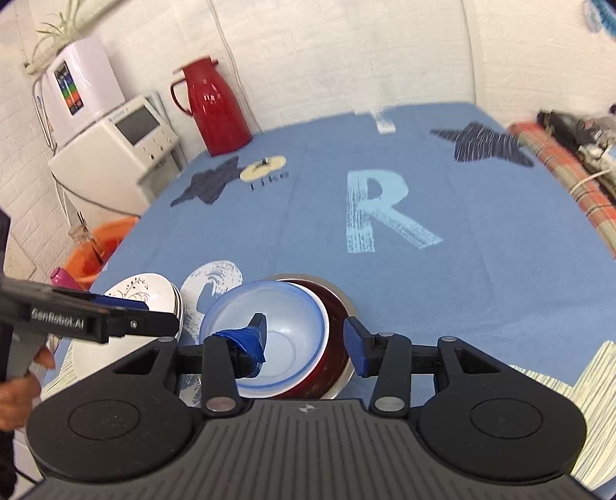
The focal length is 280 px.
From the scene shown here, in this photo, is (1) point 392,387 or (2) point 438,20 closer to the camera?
(1) point 392,387

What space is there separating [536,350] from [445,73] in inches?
30.13

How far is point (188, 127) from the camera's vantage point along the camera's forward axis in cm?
85.6

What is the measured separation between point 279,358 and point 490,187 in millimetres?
379

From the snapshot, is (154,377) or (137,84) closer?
(154,377)

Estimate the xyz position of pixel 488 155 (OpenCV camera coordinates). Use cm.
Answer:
(32.8, -17.2, 42.7)

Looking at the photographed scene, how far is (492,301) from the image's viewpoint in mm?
242

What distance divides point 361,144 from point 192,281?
0.43m

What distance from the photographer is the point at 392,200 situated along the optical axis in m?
0.40

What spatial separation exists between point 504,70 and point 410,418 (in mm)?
951

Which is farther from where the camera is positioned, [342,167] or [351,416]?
[342,167]

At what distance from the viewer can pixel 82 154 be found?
0.67 metres

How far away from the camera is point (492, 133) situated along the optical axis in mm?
487

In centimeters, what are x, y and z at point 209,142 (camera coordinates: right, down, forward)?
(-28.9, -31.7, 77.0)

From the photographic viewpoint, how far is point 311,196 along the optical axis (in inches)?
18.43

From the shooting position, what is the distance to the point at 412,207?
381 millimetres

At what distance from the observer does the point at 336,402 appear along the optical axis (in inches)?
2.24

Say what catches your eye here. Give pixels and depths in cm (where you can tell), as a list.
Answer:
- dark red bowl [336, 319]
- orange basin [79, 264]: 78.2 cm
- translucent blue bowl [293, 308]: 25.5 cm
- red thermos [214, 108]: 70.3 cm
- white appliance [116, 154]: 67.2 cm
